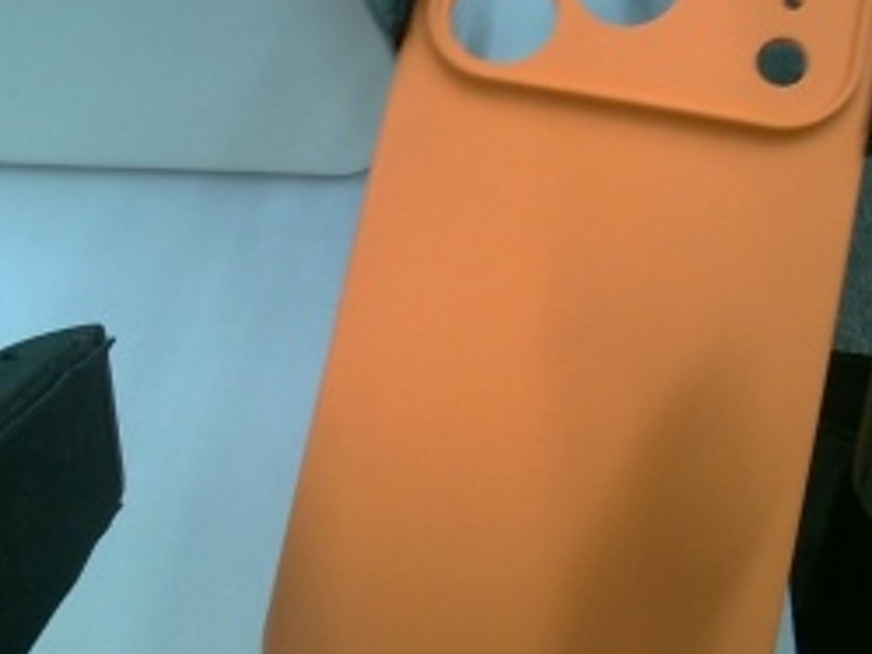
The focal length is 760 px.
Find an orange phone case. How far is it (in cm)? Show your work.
Location: (537, 554)
Edges: (354, 260), (829, 348)
Span in the image = √((829 - 354)² + (348 - 260)²) = 483 px
Physical span ≈ 6.5 cm
Depth = focal length × physical span / span in the image = 760 × 6.5 / 483 = 10.2 cm
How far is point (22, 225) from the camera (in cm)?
27.2
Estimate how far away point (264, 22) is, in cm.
21.4
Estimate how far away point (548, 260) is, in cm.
10.5
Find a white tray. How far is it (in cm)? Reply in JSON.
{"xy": [120, 26], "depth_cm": 22.2}
